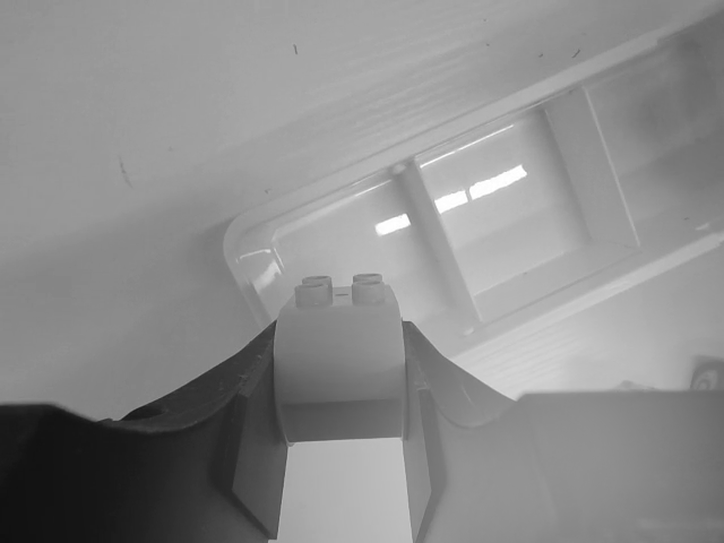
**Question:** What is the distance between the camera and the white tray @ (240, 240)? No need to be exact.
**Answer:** 179 millimeters

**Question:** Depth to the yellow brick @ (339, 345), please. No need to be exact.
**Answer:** 109 millimeters

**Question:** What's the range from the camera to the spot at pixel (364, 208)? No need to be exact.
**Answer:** 238 millimeters

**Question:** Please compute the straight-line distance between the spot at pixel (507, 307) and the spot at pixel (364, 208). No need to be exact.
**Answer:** 89 millimeters

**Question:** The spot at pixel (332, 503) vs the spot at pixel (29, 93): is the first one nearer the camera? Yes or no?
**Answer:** no

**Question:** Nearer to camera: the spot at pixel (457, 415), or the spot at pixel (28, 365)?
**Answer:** the spot at pixel (457, 415)

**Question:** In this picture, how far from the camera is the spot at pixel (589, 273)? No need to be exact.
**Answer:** 215 millimeters

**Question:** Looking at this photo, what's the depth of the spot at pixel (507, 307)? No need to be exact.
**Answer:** 218 millimeters

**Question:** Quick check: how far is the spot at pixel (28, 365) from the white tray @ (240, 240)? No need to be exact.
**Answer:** 151 millimeters

